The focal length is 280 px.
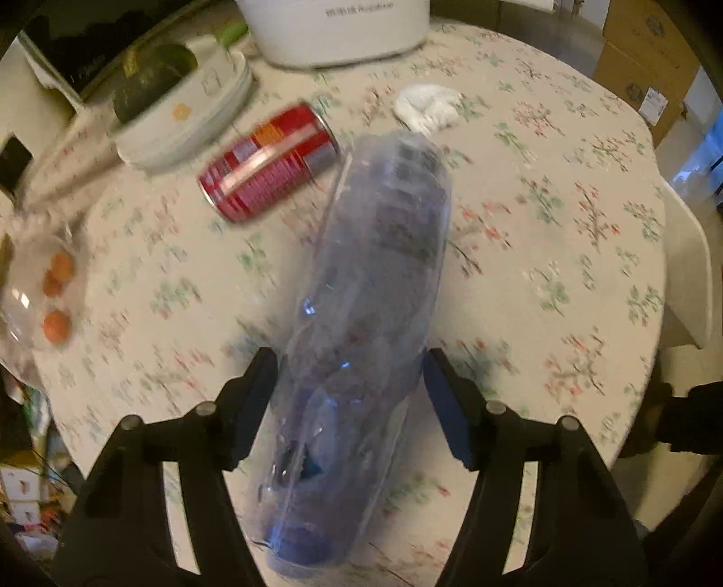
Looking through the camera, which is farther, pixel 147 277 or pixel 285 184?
pixel 147 277

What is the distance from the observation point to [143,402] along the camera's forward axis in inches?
6.12

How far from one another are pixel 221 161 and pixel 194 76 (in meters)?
0.11

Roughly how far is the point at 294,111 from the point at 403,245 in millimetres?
113

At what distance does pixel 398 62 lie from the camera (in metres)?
0.22

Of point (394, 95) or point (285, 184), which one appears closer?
point (285, 184)

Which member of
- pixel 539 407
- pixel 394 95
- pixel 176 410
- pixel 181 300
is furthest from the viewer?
pixel 394 95

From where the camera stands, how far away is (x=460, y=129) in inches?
7.15

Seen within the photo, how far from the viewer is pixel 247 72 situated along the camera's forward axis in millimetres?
207

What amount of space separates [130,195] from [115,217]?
0.03 meters

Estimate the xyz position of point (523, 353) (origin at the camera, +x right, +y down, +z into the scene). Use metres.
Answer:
(0.097, 0.039, 0.130)

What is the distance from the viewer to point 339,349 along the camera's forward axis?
0.10 m

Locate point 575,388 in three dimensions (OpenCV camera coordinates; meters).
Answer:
(0.135, 0.062, 0.116)

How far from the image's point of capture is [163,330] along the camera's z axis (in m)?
0.17

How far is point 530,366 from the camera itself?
127mm

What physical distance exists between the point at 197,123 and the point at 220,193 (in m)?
0.11

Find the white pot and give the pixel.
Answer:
(343, 27)

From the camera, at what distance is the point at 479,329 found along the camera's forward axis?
13.9 cm
